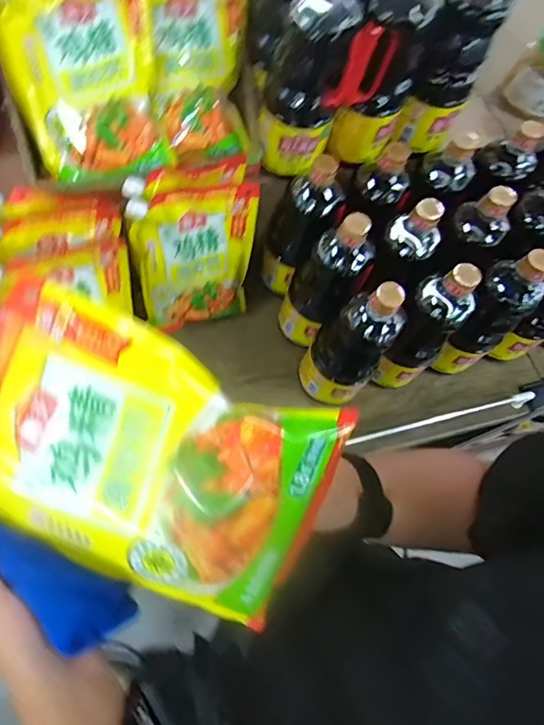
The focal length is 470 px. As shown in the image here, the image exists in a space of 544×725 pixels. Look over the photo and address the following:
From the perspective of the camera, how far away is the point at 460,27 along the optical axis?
2.148ft

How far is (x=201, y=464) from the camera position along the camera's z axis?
0.993ft

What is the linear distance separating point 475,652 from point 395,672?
2.10 inches

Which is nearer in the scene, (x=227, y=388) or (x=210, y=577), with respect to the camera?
(x=210, y=577)

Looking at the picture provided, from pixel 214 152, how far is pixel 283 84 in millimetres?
128

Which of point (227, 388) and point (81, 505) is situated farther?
point (227, 388)

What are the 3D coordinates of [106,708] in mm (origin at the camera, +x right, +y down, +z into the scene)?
(-107, 225, 284)

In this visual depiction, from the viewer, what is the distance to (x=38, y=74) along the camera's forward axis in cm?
56.5

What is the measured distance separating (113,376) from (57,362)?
0.043m

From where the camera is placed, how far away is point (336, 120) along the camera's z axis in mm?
703

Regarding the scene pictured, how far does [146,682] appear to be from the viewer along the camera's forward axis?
30.0 centimetres

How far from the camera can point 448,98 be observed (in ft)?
2.360

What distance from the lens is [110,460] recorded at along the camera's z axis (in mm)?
302

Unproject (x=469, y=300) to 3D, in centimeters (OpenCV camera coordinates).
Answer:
(24.5, -7.7, 65.4)

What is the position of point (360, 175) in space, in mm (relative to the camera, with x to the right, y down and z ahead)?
(123, -272, 737)

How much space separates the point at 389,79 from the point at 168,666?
705 millimetres

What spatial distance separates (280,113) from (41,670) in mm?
672

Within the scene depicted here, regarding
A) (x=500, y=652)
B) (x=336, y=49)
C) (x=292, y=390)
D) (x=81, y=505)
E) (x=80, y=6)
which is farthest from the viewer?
(x=292, y=390)

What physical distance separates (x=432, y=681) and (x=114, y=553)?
207 mm

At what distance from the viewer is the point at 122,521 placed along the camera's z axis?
0.304 meters

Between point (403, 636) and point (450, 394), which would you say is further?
point (450, 394)

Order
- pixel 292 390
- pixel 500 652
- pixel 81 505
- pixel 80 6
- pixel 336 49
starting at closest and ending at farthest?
pixel 500 652 < pixel 81 505 < pixel 80 6 < pixel 336 49 < pixel 292 390

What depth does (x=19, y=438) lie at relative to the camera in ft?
0.994
